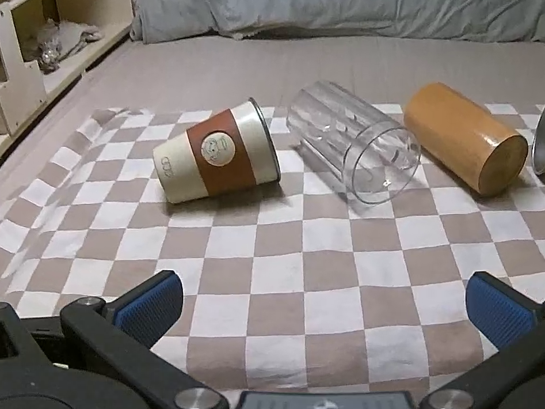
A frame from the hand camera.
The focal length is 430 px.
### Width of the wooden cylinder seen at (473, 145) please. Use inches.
2.6

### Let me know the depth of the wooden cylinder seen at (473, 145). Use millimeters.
371

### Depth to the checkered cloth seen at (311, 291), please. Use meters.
0.306

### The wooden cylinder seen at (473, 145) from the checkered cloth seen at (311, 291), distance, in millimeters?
193

